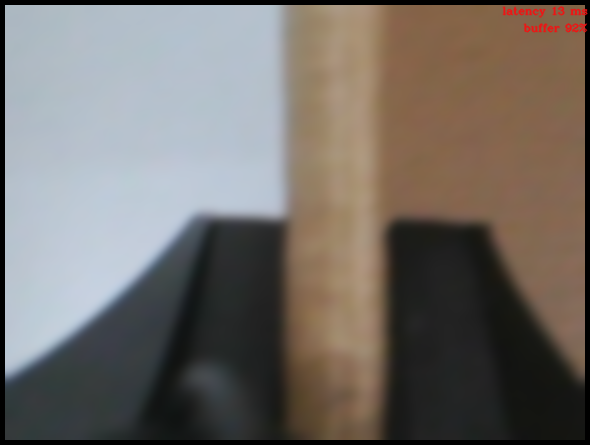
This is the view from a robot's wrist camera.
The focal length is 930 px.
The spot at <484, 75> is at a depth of 0.32 m.
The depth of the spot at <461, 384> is 0.09 m.
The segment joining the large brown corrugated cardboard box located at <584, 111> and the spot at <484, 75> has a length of 0.04 m.
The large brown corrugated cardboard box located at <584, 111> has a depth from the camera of 0.32 m.
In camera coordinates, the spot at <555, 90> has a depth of 0.31 m.
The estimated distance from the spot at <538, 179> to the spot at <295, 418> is 0.24 m.
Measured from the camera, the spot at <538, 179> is 0.32 m away.
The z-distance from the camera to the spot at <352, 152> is 0.08 m.
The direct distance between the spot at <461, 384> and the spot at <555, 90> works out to 0.25 m.
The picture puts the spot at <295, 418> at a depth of 0.09 m.
